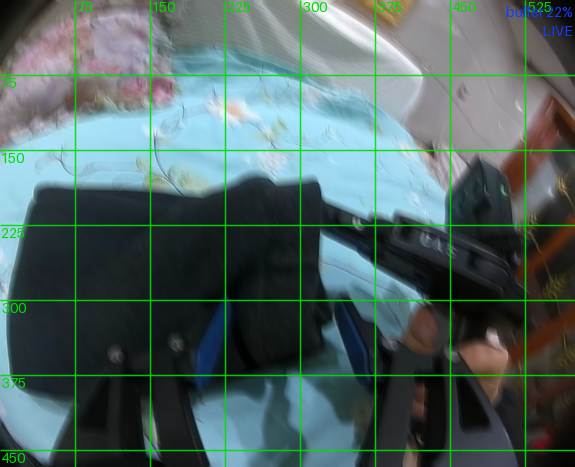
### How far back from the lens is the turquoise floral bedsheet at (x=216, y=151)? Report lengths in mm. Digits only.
272

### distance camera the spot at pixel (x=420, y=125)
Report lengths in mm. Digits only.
1148

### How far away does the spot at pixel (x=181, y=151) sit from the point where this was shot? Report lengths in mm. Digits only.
245

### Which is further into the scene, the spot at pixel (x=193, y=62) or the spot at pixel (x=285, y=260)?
spot at pixel (x=193, y=62)

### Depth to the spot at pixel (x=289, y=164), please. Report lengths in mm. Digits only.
320

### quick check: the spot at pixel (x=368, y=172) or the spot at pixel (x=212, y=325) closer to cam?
spot at pixel (x=212, y=325)

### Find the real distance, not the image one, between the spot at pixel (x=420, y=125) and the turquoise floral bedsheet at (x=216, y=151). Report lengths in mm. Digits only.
1490

